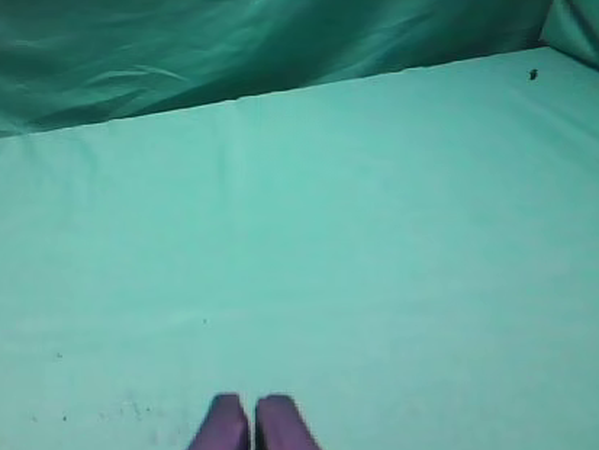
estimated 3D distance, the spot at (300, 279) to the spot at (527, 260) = 5.2 inches
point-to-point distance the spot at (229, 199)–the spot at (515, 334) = 9.7 inches
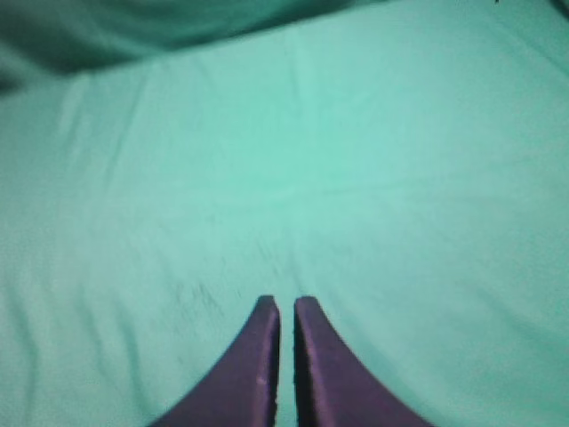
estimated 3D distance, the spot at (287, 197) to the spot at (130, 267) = 6.5 inches
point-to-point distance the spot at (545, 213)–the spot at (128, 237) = 15.0 inches
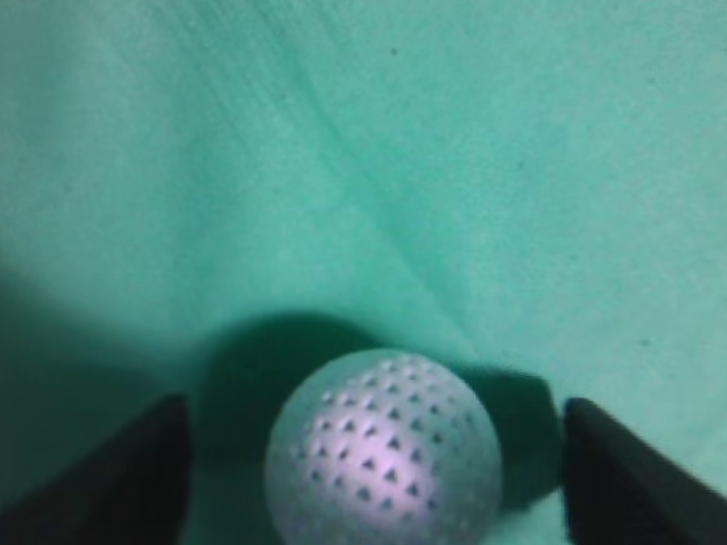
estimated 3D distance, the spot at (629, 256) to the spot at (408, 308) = 1.8 inches
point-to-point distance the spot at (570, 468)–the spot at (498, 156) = 2.3 inches
